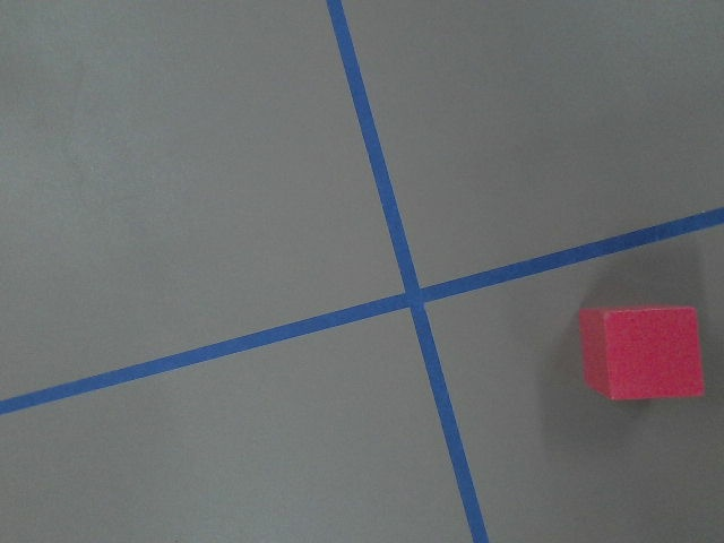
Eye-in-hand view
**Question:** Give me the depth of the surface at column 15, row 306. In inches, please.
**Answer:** 15.4

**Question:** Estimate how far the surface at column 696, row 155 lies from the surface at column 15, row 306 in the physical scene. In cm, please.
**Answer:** 48.8

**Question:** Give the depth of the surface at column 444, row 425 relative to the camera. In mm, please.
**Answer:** 354

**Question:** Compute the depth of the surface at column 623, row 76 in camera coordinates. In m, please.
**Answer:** 0.342

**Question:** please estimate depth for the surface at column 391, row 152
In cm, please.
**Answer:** 35.9

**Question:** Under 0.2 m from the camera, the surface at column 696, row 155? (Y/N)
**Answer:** N

